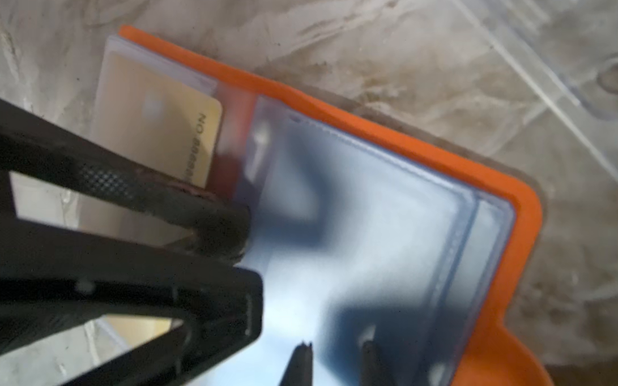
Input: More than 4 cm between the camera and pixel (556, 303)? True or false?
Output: True
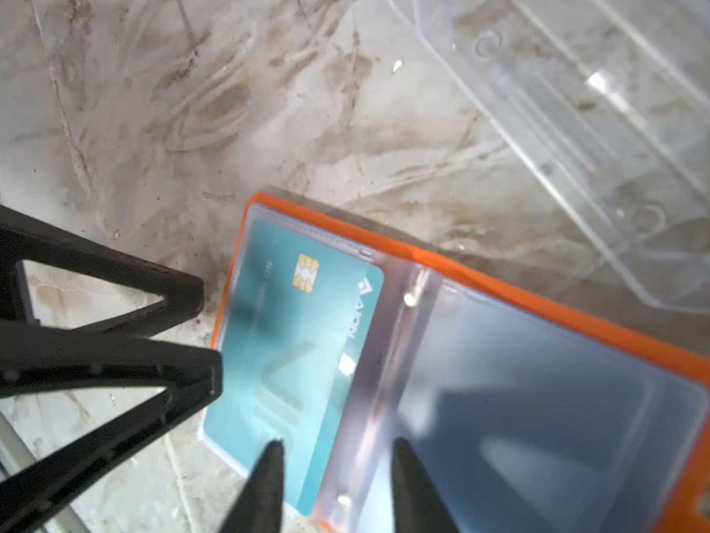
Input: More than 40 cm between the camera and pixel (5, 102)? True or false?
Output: False
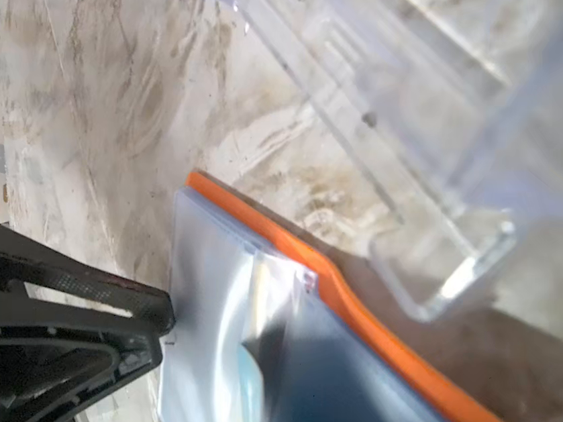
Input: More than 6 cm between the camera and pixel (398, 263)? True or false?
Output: True
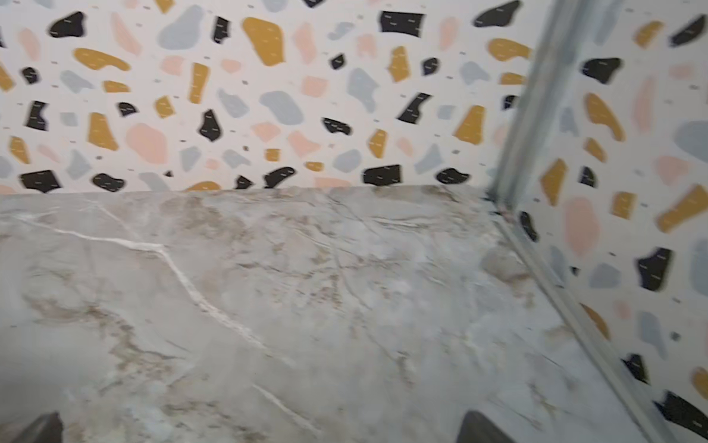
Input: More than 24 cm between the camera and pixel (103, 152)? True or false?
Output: True
